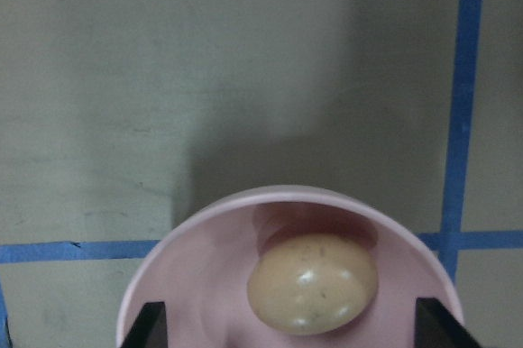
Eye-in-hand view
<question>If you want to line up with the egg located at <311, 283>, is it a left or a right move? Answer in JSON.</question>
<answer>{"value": "right"}</answer>
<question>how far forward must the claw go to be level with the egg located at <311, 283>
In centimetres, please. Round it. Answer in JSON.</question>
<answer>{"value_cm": 2}</answer>
